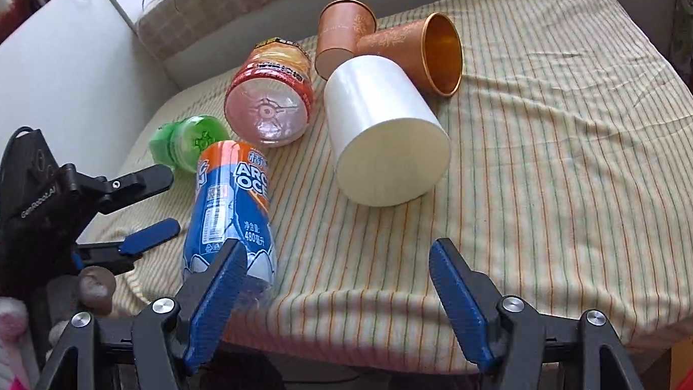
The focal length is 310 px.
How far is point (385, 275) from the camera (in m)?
0.182
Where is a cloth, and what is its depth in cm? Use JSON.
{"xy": [589, 186], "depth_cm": 15.0}
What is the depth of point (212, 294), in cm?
8.0
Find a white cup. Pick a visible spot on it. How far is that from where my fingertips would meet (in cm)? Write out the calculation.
Where the fingertips would meet: at (340, 247), depth ~ 12.9 cm
White cup: at (390, 145), depth ~ 17.4 cm
Ahead = object depth - fingertip depth = 17.4 - 12.9 = 4.5 cm
Right of the fingertips ~ 2.8 cm
Down from the fingertips ~ -4.6 cm
Total distance = sqrt(ahead**2 + right**2 + down**2) = sqrt(4.5**2 + 2.8**2 + (-4.6)**2) = 7.0 cm
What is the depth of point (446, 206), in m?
0.196
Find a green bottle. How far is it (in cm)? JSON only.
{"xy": [177, 145], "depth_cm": 29.7}
